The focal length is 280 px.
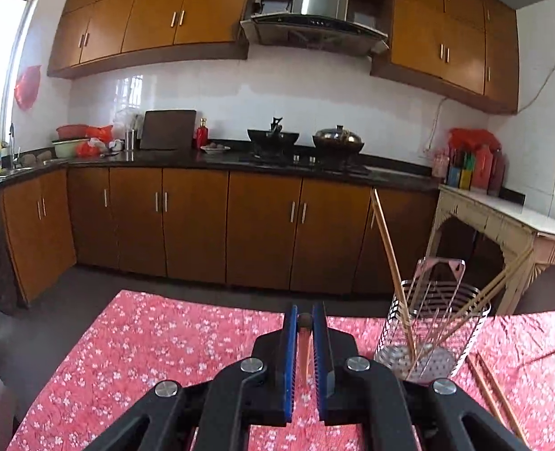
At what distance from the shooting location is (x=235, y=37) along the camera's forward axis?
4.375 ft

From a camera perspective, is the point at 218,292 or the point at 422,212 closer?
the point at 422,212

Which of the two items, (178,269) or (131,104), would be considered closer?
(178,269)

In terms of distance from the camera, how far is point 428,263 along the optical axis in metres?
0.33

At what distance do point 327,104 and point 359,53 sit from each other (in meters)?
0.45

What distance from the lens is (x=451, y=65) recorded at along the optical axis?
129.9cm

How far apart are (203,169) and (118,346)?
1155 millimetres

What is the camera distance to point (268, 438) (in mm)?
233

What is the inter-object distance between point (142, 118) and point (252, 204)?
120.2 cm

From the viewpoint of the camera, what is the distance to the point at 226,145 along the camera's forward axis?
185.1cm

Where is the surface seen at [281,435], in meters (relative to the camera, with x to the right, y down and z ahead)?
(-0.001, 0.227, 0.240)

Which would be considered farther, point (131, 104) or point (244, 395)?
point (131, 104)

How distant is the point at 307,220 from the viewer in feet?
4.76

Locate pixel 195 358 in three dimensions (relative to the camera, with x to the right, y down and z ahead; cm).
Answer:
(-11.7, 18.1, 34.2)

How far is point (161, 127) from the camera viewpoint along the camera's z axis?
5.836 feet

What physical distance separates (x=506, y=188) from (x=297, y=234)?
1.58 meters

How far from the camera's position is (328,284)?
5.184 ft

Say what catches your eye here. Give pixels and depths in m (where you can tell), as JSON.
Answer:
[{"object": "holder", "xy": [432, 335]}, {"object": "cloth", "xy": [171, 353], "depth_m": 0.342}]
